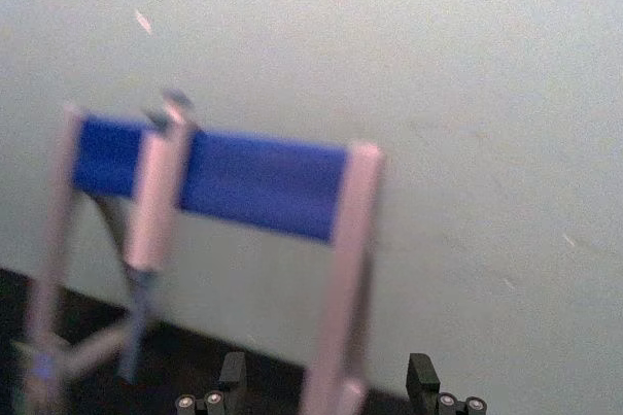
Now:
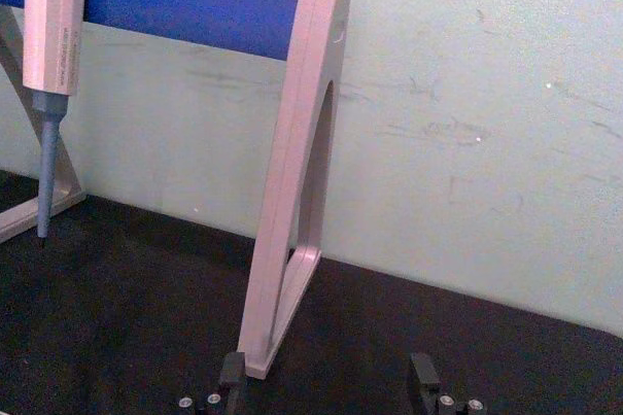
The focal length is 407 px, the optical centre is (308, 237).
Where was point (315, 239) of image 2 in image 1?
[360, 372]
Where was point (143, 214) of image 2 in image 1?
[205, 342]
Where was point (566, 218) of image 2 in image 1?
[606, 359]
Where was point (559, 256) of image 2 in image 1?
[606, 396]
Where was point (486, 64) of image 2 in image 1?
[508, 223]
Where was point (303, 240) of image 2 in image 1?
[351, 370]
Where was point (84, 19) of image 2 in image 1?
[182, 209]
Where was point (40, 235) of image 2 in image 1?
[127, 379]
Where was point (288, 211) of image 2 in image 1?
[336, 369]
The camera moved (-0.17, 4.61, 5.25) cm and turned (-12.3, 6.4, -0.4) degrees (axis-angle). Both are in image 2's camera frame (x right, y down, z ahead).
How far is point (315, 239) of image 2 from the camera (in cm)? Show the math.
In image 1: (360, 372)
Lens distortion: small
With the camera's turn undone = (360, 372) rotated by (12.3, -6.4, 0.4) degrees = (312, 280)
Parallax in y = 280 - 239 = 41 px
Pixels from centre = 280 - 237 = 43 px
Depth = (focal length * move down - pixels from centre * move ahead) / parallax = (407 * 4.61 - 43 * 5.25) / 41 = (1876.27 - 225.75) / 41 = 1650.52 / 41 = 40.3 cm
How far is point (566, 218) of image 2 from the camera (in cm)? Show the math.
In image 1: (606, 359)
Lens distortion: small
With the camera's turn undone = (606, 359) rotated by (12.3, -6.4, 0.4) degrees = (531, 265)
Parallax in y = 265 - 218 = 47 px
Pixels from centre = 265 - 237 = 28 px
Depth = (focal length * move down - pixels from centre * move ahead) / parallax = (407 * 4.61 - 28 * 5.25) / 47 = (1876.27 - 147) / 47 = 1729.27 / 47 = 36.8 cm
